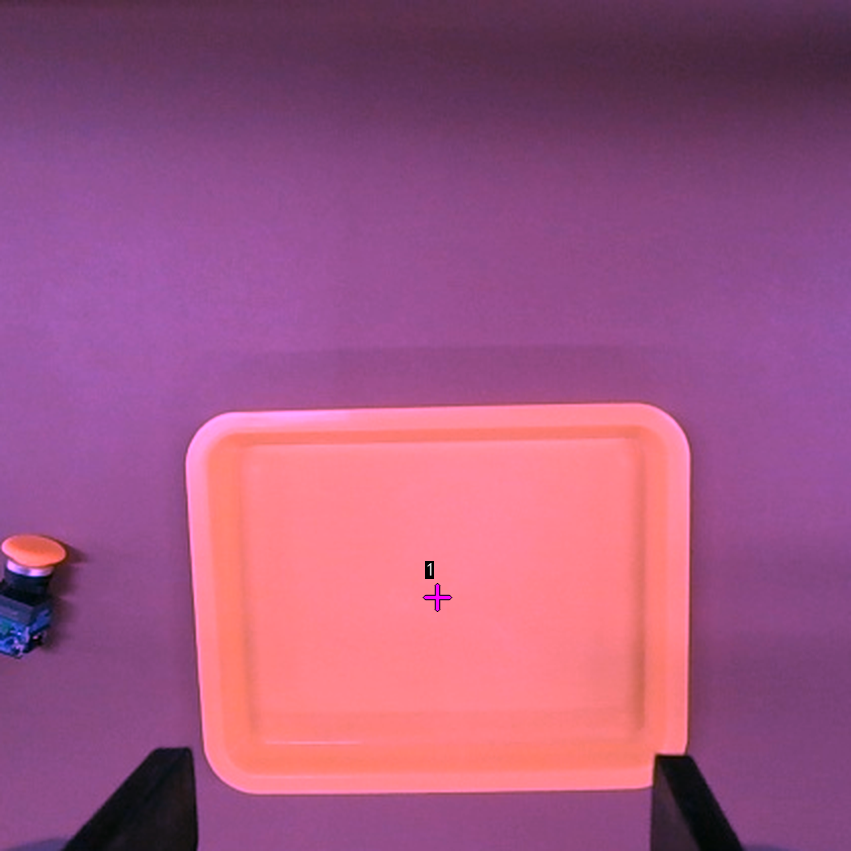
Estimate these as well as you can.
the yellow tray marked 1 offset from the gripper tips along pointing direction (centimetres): 38.5
